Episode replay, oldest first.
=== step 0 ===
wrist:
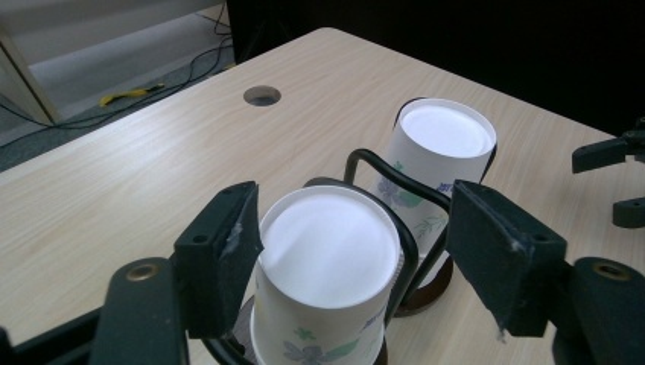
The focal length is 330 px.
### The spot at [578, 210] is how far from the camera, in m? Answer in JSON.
{"value_m": 0.339}

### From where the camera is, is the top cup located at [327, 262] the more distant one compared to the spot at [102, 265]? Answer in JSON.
{"value": false}

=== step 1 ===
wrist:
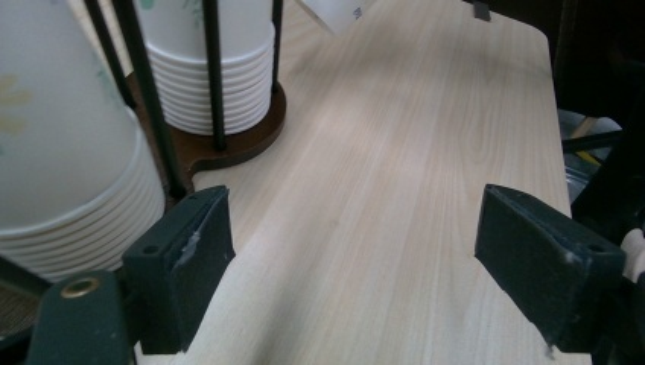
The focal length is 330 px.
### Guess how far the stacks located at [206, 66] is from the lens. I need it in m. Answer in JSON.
{"value_m": 0.159}

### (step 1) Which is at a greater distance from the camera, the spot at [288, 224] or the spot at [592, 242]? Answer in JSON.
{"value": "spot at [288, 224]"}

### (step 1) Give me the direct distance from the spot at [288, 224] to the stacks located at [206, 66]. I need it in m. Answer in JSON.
{"value_m": 0.092}

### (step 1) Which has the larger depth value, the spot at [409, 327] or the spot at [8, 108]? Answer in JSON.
{"value": "spot at [409, 327]"}

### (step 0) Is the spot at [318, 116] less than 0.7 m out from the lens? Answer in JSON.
{"value": true}

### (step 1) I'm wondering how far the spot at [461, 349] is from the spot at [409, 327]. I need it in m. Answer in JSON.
{"value_m": 0.027}

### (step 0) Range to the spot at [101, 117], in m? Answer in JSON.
{"value_m": 1.391}

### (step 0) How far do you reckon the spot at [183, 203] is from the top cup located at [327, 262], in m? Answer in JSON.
{"value_m": 0.231}

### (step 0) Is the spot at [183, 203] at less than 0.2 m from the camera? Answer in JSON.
{"value": false}

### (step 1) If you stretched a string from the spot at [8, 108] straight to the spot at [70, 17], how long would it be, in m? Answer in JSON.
{"value_m": 0.031}

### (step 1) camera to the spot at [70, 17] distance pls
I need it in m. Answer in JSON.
{"value_m": 0.091}

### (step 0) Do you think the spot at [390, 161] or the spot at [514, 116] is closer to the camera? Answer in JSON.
{"value": "spot at [390, 161]"}

